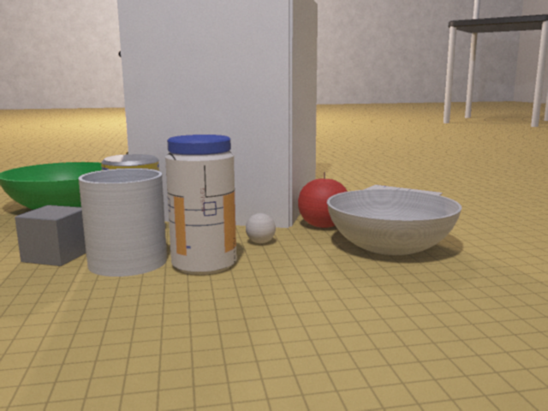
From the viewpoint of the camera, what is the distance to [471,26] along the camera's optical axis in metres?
2.283

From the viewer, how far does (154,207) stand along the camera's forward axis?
57.5cm

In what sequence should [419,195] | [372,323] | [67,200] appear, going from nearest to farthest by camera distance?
[372,323]
[419,195]
[67,200]

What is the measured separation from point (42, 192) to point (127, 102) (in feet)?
0.632

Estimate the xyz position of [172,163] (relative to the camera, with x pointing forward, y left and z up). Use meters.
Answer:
(0.546, 0.108, 0.045)

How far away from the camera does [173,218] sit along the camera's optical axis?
1.850 ft

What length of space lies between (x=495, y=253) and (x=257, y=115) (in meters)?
0.359

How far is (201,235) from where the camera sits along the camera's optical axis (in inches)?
21.86

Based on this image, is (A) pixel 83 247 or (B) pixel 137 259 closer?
(B) pixel 137 259

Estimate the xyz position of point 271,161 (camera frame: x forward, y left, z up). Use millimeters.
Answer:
(730, 3, 63)

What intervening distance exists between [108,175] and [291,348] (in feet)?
1.098

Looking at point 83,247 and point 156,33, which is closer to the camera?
point 83,247

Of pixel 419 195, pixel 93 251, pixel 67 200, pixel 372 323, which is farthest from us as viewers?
pixel 67 200

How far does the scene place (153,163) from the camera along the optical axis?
2.206 feet

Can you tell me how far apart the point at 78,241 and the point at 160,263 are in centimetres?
11.4

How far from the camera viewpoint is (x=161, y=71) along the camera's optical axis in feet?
2.403

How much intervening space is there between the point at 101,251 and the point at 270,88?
31.4 cm

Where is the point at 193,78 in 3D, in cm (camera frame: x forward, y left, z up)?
(72.5, 11.3, 17.9)

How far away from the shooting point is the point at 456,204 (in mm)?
644

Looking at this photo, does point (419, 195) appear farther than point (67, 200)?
No

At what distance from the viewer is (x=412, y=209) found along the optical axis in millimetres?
714

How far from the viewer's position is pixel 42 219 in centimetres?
59.1

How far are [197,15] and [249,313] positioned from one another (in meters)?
0.433
